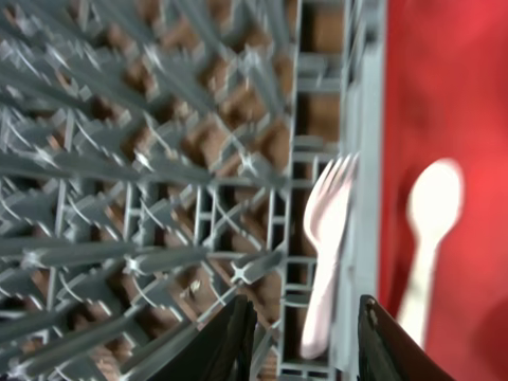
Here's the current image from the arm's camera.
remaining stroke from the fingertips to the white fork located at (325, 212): 8.3cm.
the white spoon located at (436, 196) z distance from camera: 23.6cm.
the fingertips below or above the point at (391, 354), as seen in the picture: Above.
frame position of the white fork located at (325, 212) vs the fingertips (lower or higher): Higher.
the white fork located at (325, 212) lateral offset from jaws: Right 1.0cm.
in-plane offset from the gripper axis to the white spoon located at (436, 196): Right 9.0cm, down 3.5cm.
